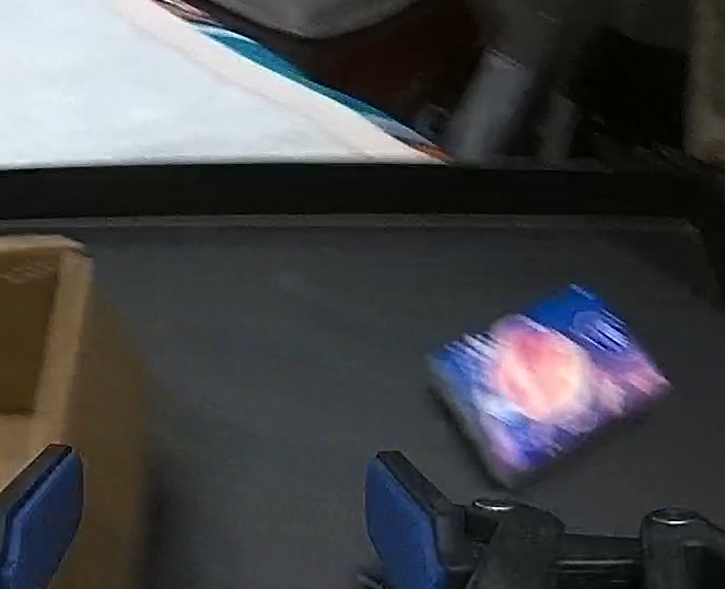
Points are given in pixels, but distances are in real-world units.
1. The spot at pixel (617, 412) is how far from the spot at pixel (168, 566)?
approximately 0.162 m
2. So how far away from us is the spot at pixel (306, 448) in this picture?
approximately 0.284 m
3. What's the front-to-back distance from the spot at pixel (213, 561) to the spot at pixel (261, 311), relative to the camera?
approximately 0.060 m
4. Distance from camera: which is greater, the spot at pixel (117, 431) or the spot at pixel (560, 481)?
the spot at pixel (560, 481)
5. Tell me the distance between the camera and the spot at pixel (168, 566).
approximately 0.255 m
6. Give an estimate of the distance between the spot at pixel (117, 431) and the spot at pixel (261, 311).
approximately 0.103 m
